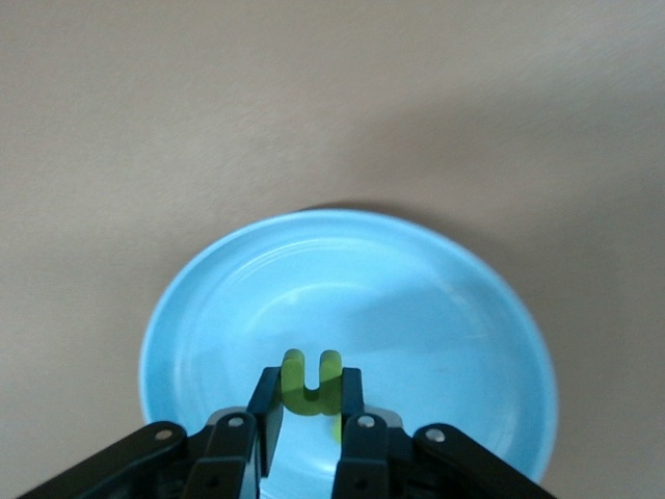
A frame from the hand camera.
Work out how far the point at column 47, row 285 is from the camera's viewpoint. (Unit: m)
About 0.227 meters.
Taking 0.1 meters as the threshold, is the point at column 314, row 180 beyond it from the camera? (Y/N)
Y.
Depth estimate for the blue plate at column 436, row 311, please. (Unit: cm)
About 19.6 centimeters.
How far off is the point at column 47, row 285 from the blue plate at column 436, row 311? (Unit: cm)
About 21.6 centimeters.
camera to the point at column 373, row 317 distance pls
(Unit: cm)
About 20.3 centimeters.
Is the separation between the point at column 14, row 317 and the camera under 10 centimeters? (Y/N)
N.
